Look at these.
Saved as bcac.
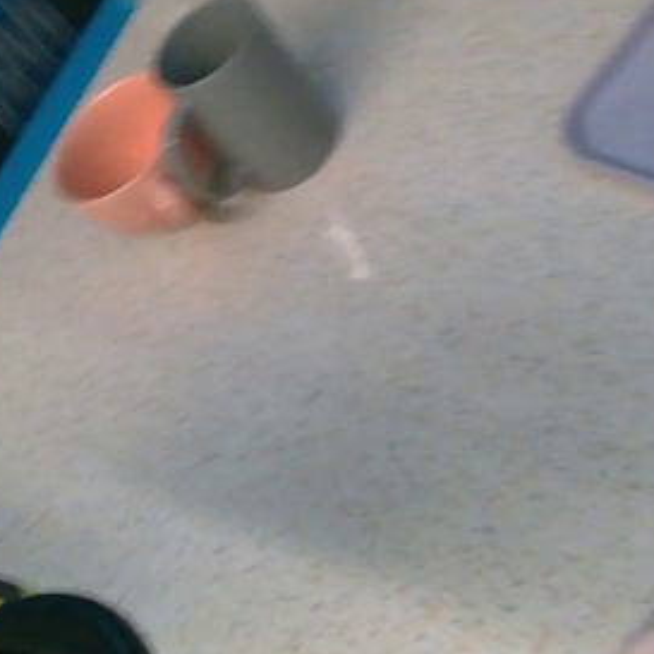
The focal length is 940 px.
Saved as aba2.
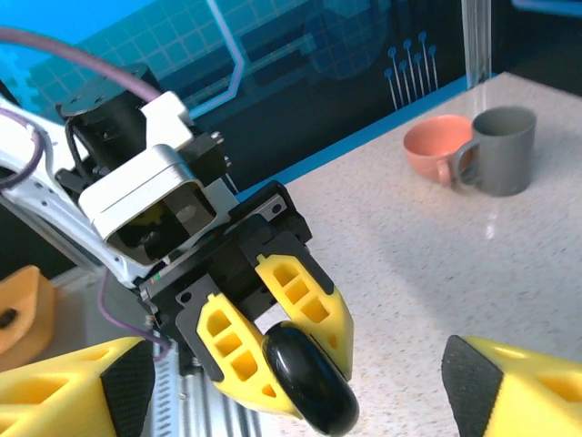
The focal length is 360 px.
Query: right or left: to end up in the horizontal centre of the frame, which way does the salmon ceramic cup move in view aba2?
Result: Left.
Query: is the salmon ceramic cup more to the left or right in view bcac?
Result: Left.
